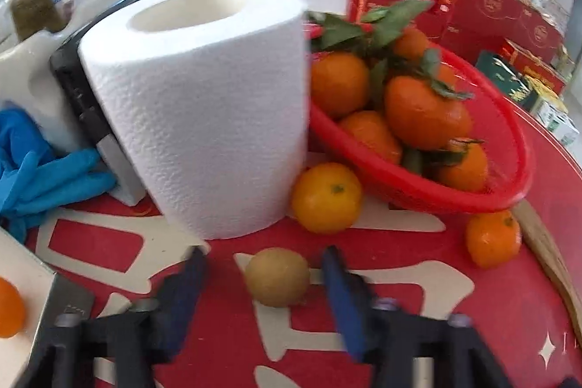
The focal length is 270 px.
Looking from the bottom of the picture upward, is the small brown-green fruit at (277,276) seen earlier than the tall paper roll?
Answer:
yes
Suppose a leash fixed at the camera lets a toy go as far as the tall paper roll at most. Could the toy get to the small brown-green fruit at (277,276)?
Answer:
no
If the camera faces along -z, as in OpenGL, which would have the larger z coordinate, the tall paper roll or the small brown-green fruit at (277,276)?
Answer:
the tall paper roll
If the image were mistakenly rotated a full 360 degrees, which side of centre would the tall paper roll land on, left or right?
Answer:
left
